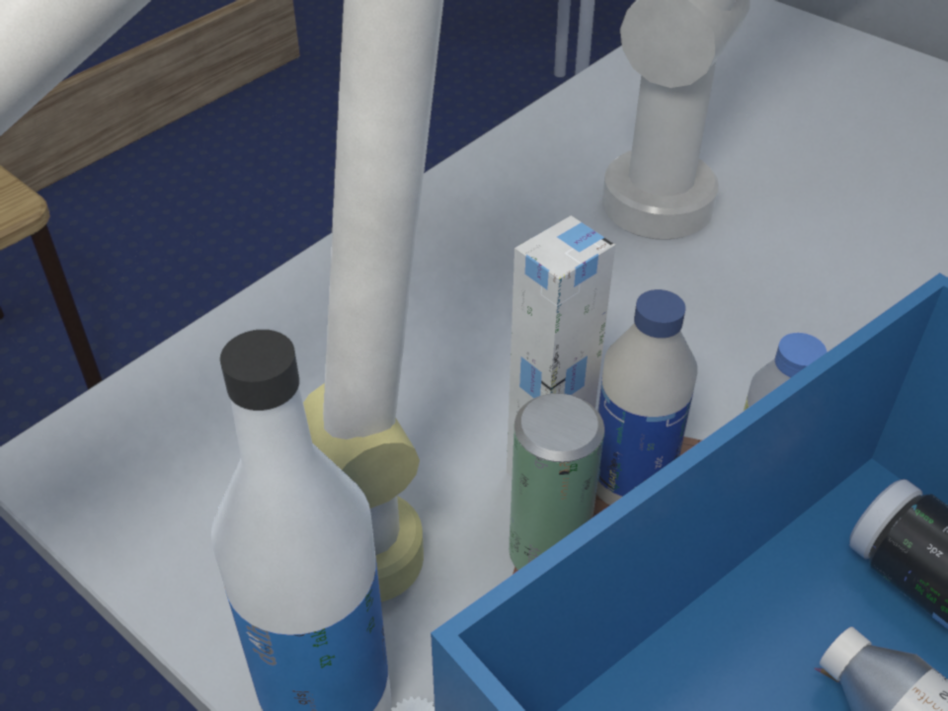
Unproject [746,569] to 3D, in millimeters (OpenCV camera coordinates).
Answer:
(181, 142, 708)

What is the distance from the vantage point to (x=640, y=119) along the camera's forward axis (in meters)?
0.912

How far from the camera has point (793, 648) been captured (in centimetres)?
66.7

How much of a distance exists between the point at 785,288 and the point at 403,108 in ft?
1.767

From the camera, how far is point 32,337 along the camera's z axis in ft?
6.719

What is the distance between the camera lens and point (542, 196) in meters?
1.003

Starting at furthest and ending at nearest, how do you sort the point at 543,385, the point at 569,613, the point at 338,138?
the point at 543,385 → the point at 569,613 → the point at 338,138

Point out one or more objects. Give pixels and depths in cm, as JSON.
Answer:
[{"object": "jar", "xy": [908, 545], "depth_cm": 65.9}, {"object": "can", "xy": [552, 472], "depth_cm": 61.7}]

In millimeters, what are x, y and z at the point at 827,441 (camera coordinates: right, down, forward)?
(226, 55, 683)

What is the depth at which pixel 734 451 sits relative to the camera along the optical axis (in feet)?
1.915

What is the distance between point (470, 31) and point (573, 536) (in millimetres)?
2557

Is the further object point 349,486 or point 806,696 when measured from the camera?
point 806,696

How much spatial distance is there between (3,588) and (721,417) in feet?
4.223

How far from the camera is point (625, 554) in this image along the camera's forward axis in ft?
1.854

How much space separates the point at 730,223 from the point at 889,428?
290 millimetres

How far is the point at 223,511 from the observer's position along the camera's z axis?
490 millimetres

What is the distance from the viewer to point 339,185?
1.641 ft

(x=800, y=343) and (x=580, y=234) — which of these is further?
(x=800, y=343)
